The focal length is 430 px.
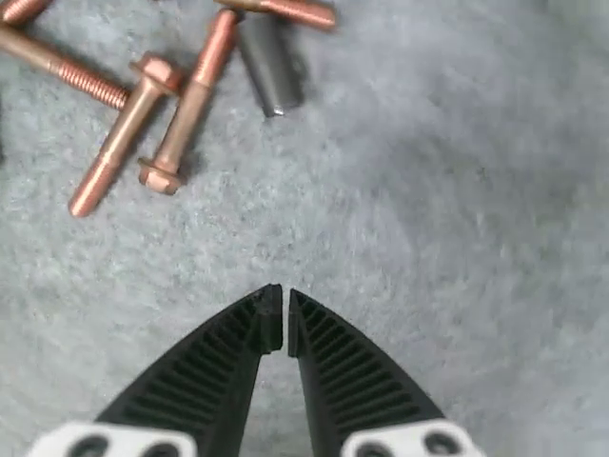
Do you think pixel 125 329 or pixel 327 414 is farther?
pixel 125 329

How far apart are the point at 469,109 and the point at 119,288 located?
6.80 inches

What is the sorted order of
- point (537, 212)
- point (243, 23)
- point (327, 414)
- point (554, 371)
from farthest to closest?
1. point (554, 371)
2. point (537, 212)
3. point (243, 23)
4. point (327, 414)

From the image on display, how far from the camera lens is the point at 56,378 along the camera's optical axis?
207mm

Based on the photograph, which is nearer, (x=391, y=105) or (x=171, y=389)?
(x=171, y=389)

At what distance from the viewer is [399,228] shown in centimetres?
19.2

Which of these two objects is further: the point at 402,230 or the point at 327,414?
the point at 402,230

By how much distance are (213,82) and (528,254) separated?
0.512 feet

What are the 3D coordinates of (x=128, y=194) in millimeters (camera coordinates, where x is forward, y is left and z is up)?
(186, 80, 15)

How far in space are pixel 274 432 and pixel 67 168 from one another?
0.157 m

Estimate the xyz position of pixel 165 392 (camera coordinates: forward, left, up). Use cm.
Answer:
(8.6, 3.0, -3.3)

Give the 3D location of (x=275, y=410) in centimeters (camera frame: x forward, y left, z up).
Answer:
(21.4, 1.9, -9.0)

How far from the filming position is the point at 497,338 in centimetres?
20.7

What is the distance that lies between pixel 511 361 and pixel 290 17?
0.185m

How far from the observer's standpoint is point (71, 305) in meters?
0.198

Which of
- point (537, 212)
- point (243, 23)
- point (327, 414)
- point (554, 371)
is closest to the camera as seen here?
point (327, 414)

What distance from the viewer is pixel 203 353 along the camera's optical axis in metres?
0.100

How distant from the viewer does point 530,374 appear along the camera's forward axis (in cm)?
21.2

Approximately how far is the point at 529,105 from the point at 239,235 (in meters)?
0.136

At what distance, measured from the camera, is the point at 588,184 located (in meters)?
0.189

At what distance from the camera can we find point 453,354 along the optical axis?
0.208 meters

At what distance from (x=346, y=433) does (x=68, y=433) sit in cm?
4.7

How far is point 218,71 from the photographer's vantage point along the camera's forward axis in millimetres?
170
